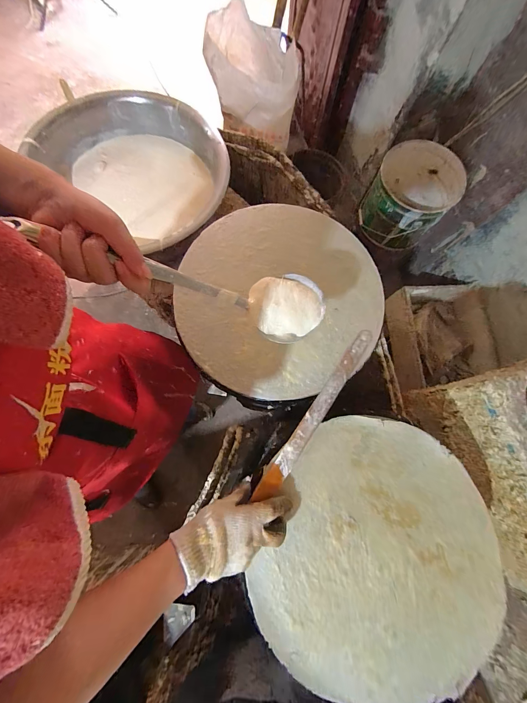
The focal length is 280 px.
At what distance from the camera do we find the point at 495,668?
2.361 ft

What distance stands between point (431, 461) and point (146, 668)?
0.973 metres

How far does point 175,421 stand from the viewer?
2.445 ft

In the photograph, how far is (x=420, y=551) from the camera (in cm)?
42.9

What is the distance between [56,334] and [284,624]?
1.582ft

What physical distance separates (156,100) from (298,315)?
2.696ft

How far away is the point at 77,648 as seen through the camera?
257mm

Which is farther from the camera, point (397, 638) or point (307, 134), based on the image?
point (307, 134)

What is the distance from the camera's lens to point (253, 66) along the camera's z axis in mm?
1041

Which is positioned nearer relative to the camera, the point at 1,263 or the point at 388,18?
the point at 1,263

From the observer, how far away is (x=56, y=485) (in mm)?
231

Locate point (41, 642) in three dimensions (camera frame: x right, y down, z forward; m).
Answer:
(-0.137, 0.180, 0.174)

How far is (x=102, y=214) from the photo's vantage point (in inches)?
10.13

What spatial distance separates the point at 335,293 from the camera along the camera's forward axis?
1.712 ft

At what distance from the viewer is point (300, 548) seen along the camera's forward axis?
42.5 cm

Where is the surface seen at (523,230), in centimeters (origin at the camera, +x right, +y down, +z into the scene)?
(94.3, -44.0, 102.5)

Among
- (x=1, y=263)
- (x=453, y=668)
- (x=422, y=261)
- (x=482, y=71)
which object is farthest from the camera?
(x=422, y=261)

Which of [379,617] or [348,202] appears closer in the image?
[379,617]

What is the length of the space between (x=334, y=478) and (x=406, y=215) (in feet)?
3.227

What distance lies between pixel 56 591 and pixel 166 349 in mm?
566

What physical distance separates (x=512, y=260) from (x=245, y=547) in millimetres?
1376

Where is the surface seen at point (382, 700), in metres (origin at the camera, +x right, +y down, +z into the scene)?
(0.160, 0.470, 0.380)

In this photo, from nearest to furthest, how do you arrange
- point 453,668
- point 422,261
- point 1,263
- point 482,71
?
point 1,263
point 453,668
point 482,71
point 422,261
